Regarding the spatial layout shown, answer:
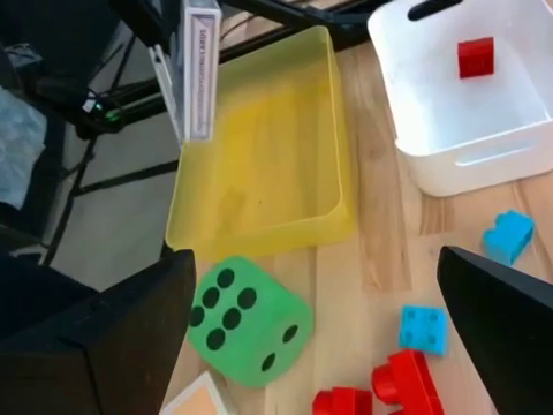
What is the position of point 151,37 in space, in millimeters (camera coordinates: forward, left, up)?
(499, 165, 225)

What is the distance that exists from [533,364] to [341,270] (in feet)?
0.921

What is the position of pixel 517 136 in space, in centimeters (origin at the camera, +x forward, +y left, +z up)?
(25.6, -17.0, 5.0)

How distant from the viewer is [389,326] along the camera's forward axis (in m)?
0.306

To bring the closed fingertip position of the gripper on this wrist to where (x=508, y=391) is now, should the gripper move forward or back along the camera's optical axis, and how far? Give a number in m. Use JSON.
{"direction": "back", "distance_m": 0.030}

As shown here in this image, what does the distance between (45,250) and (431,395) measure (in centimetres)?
233.2

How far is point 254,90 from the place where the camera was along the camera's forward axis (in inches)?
20.54

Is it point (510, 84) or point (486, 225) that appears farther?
point (510, 84)

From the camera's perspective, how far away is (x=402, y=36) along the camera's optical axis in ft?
1.277

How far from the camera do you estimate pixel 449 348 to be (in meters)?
0.279

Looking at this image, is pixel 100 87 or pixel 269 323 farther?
pixel 100 87

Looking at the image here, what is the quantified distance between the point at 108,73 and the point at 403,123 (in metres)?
3.120

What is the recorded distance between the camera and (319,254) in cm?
36.9

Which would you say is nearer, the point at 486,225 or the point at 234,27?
the point at 486,225

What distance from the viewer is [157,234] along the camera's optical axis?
5.819 feet

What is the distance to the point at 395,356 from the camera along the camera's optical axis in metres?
0.265

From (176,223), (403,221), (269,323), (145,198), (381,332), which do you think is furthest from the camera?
(145,198)

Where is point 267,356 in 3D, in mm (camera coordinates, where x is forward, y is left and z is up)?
(293, 6, -116)

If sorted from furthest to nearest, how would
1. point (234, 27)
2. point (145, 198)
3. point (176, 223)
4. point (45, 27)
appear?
point (45, 27), point (145, 198), point (234, 27), point (176, 223)

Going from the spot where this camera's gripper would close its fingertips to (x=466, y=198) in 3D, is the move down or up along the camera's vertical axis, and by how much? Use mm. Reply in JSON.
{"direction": "up", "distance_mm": 26}

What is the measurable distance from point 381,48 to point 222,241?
0.254 metres

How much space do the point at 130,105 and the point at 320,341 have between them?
537 millimetres

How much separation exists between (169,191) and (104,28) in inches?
85.69

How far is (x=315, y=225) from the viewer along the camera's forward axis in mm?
321

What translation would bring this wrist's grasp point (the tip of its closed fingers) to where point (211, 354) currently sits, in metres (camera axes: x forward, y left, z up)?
(0.173, 0.063, -0.091)

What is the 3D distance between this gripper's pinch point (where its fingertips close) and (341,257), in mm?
253

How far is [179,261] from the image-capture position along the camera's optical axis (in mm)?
97
